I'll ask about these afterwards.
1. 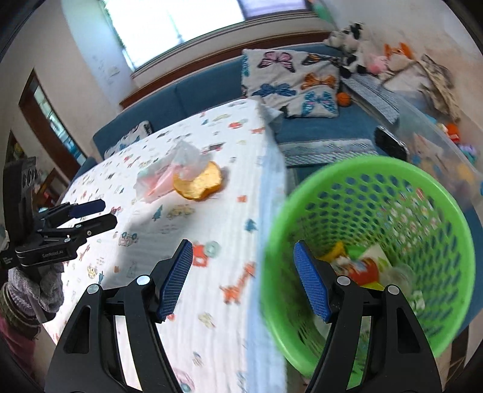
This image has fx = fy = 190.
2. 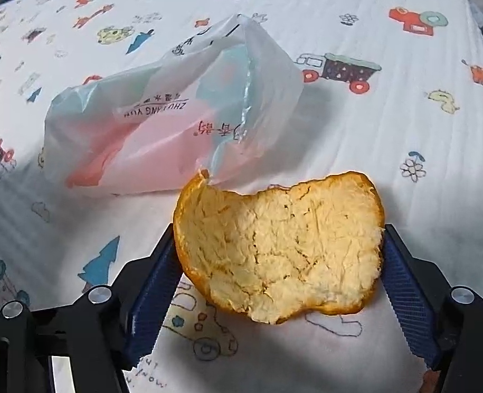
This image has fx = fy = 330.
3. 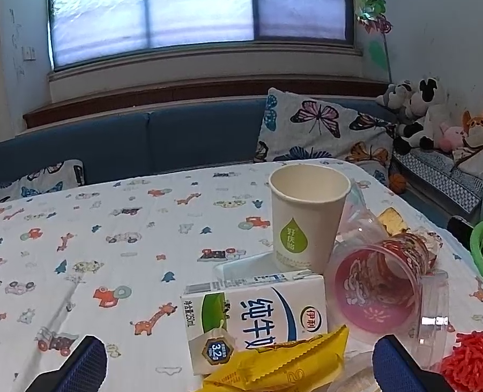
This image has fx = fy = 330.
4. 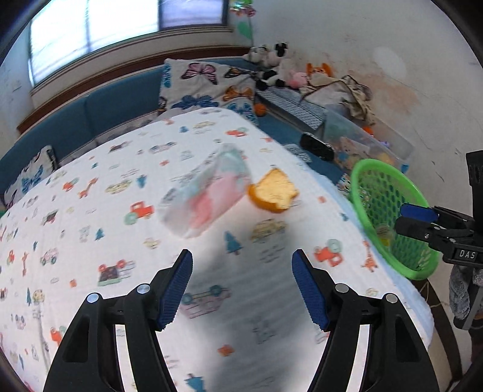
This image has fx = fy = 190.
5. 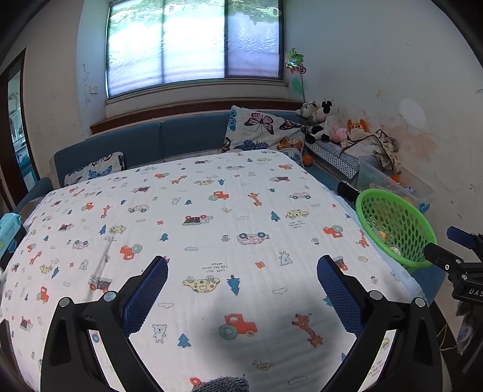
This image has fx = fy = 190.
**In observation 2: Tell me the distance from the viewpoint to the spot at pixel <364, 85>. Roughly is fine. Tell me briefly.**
158 mm, roughly.

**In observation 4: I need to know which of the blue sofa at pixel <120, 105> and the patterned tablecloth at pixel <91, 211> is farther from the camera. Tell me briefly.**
The blue sofa is the farther one.

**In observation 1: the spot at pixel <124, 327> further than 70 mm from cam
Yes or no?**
Yes.

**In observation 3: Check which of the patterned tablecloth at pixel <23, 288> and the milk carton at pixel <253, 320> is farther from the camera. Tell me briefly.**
the patterned tablecloth

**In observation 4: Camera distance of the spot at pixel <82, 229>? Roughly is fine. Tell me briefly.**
201 mm, roughly.

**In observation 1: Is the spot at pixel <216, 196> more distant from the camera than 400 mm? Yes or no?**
No.

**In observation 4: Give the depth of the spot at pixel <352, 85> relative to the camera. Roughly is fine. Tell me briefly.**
Looks like 681 mm.

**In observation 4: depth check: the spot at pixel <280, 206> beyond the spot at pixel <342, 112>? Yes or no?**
No.

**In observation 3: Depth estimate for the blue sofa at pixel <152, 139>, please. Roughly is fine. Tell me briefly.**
About 1357 mm from the camera.

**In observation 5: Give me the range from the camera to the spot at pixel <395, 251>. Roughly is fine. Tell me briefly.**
The camera is 390 mm from the spot at pixel <395, 251>.

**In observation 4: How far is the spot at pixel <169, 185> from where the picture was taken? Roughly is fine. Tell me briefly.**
261 mm, roughly.

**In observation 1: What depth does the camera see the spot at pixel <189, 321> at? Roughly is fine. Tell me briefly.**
About 153 mm.

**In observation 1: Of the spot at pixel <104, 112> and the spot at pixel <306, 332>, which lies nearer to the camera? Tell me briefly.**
Looks like the spot at pixel <306, 332>.

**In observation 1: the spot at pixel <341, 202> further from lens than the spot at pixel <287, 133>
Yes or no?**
No.

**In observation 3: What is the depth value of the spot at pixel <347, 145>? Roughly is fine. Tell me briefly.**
Close to 1305 mm.

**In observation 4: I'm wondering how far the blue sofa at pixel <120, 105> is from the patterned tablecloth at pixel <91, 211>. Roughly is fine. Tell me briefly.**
My estimate is 921 mm.

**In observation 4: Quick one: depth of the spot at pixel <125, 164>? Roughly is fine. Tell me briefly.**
I'd say 289 mm.

